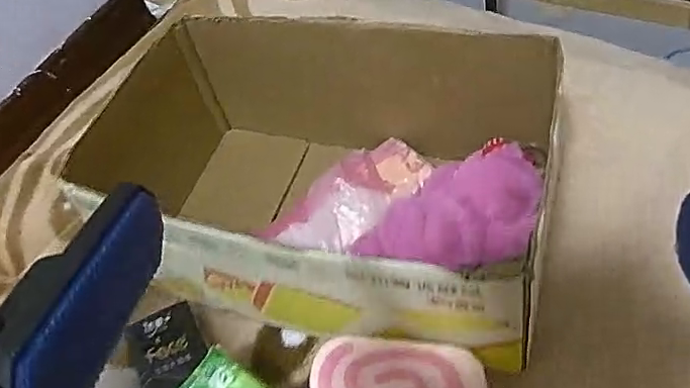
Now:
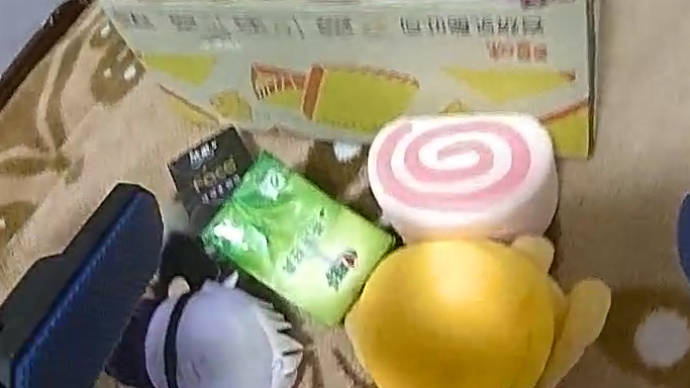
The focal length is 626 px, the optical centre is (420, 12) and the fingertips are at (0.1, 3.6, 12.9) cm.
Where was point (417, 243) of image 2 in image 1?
out of view
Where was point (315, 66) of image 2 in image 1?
[264, 281]
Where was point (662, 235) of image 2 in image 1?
out of view
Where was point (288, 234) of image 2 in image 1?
out of view
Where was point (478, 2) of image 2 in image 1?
[420, 269]
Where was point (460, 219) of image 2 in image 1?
out of view
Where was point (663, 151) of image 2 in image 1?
[599, 355]
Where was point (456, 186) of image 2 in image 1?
out of view
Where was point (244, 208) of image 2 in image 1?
out of view
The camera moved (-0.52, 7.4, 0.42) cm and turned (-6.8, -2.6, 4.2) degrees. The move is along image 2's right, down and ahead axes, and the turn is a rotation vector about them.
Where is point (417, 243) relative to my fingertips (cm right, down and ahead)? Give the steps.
In image 1: out of view, so can't triangulate
Depth by eye ~ 25.5 cm
Right of the camera ~ -0.1 cm
Down from the camera ~ 9.9 cm
Offset = (right, down, depth) - fingertips = (-0.1, 9.9, 25.5) - (0.1, 3.6, 12.9) = (-0.2, 6.3, 12.6) cm
Would the fingertips close on that exact spot? no
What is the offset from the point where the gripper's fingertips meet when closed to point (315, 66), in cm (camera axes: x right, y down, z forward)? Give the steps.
In image 1: (264, 281)
Lens distortion: too large to triangulate
Depth by eye ~ 28.1 cm
Right of the camera = (x - centre x) * depth / focal length = (315 - 420) * 28.1 / 626 = -4.7 cm
Down from the camera = (y - centre y) * depth / focal length = (66 - 12) * 28.1 / 626 = 2.4 cm
Offset = (right, down, depth) - fingertips = (-4.7, 2.4, 28.1) - (0.1, 3.6, 12.9) = (-4.8, -1.2, 15.2) cm
Would the fingertips close on that exact spot? no
